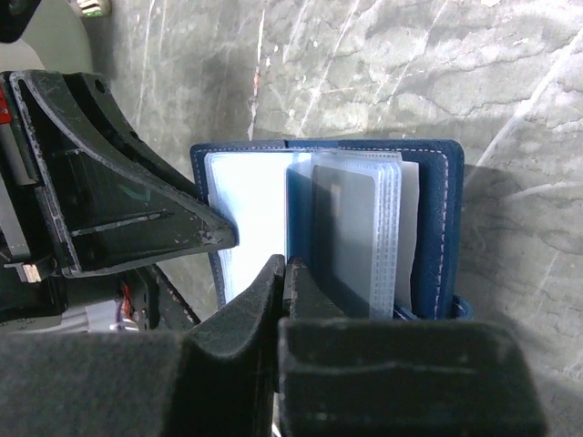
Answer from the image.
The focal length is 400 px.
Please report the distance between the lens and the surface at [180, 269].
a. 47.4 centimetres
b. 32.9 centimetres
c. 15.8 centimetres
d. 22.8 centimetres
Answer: b.
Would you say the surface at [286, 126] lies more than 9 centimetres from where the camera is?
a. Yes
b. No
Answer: a.
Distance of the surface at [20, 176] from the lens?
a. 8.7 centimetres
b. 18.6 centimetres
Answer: b.
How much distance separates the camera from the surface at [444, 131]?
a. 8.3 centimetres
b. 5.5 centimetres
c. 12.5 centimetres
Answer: c.
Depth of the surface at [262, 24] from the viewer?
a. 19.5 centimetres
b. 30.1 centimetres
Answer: a.
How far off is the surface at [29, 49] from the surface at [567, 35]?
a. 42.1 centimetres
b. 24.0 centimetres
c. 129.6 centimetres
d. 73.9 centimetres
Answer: b.
